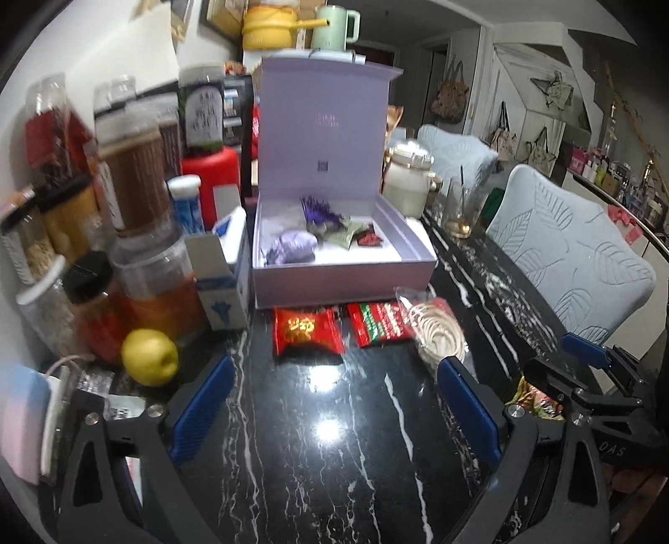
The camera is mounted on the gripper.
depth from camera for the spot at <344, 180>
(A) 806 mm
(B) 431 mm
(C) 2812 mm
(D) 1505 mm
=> B
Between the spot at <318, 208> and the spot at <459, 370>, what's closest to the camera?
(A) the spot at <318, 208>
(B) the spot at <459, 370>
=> B
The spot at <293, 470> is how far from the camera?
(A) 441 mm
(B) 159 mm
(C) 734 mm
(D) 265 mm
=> B
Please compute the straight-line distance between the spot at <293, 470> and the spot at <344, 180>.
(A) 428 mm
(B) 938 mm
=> A
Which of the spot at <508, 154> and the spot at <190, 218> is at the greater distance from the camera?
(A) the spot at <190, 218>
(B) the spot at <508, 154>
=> B
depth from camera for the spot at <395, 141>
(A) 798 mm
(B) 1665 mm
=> A
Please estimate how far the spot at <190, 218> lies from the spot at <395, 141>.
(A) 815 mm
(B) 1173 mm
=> A
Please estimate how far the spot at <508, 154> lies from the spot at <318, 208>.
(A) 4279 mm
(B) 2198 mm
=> B
